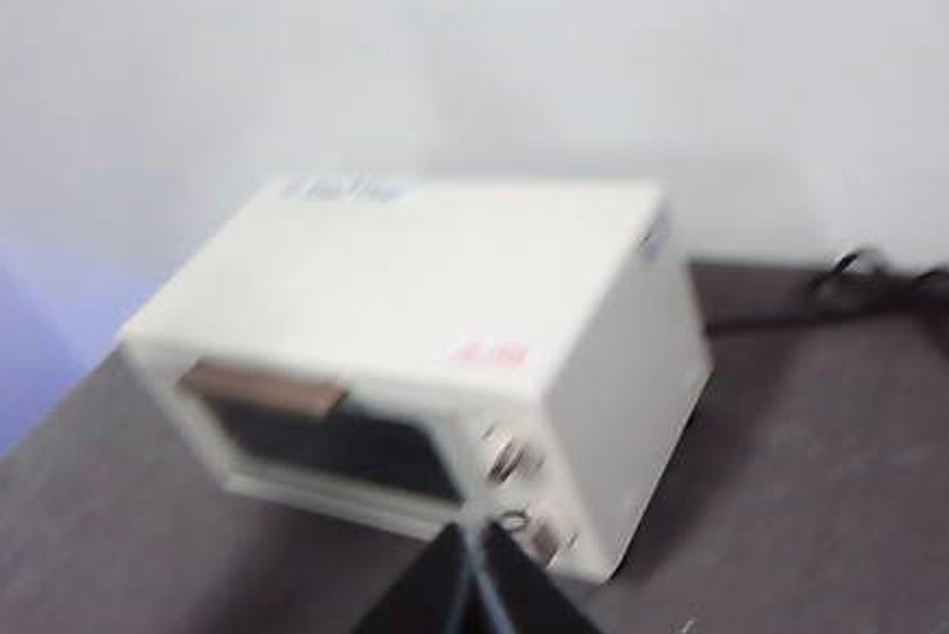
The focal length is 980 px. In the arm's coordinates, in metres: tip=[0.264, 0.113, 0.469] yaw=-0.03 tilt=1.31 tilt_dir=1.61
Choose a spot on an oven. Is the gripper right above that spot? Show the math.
Oven: pixel (440, 360)
Going straight down, the gripper lands: below the image
Offset right in the image ≈ -0.079 m
Offset up in the image ≈ 0.371 m
Image right, in the arm's axes = (cos(yaw), sin(yaw)) = (cos(-0.03), sin(-0.03)) = (1.000, -0.030)
Image up, in the arm's axes = (-sin(yaw), cos(yaw)) = (0.030, 1.000)
Move = offset right × image right + offset up × image up = -0.079 × (1.000, -0.030) + 0.371 × (0.030, 1.000) = (-0.068, 0.373) m
New position = tip + move = (0.264, 0.113) + (-0.068, 0.373) = (0.196, 0.486) m
Length of the move = √((-0.068)² + 0.373²) = 0.379 m
Lined up (within 0.02 m)? 0.379 ≥ 0.02, so no
